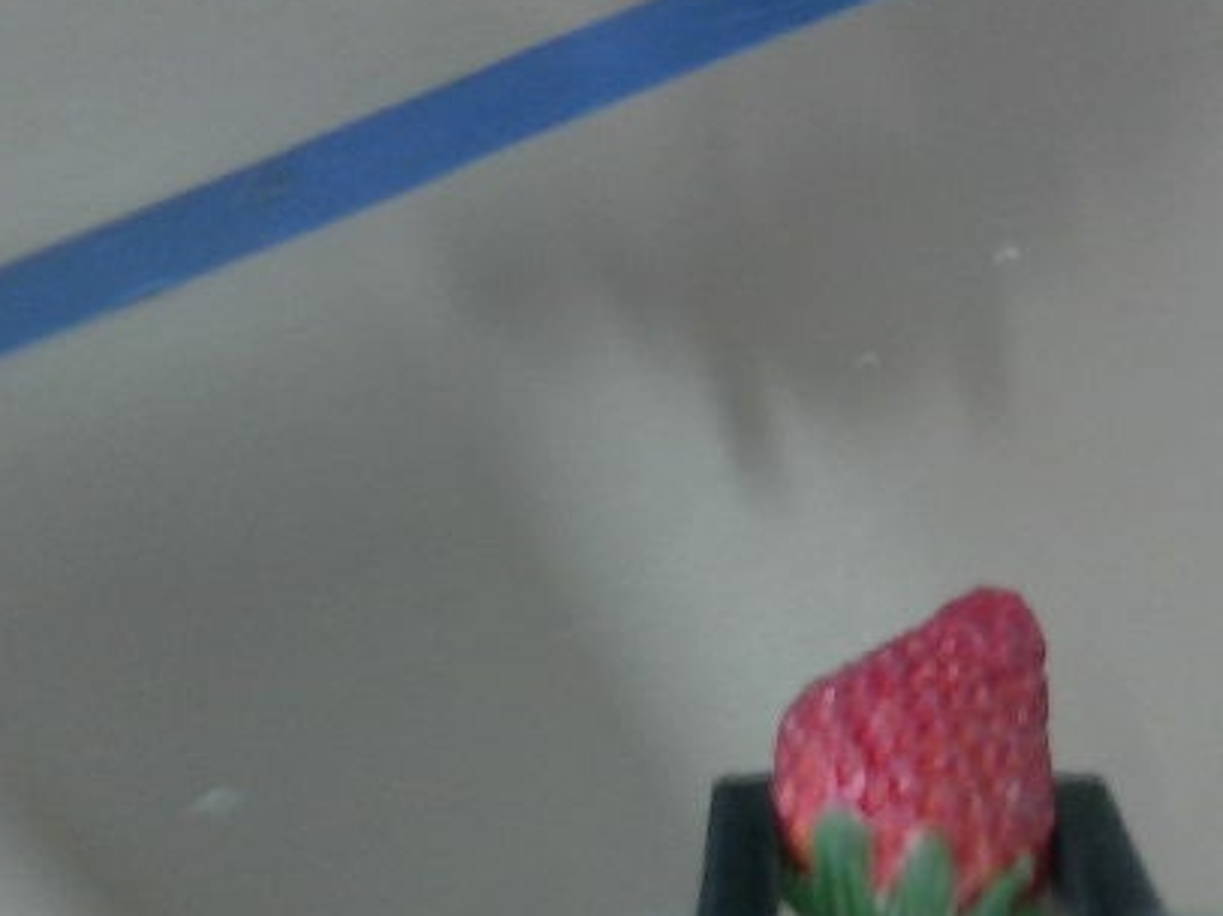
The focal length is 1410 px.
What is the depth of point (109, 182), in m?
0.164
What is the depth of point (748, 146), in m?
0.179
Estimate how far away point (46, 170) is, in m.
0.162
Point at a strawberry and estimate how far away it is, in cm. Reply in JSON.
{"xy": [914, 790], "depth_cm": 13.7}
